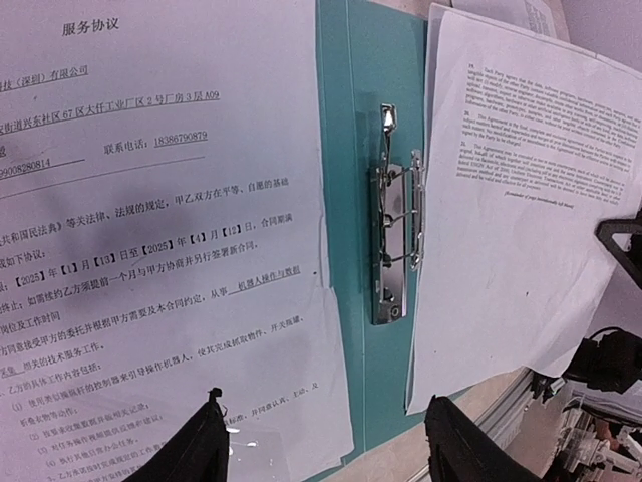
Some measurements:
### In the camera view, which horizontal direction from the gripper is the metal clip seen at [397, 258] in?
right

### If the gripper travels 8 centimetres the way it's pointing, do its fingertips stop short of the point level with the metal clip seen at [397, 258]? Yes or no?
yes

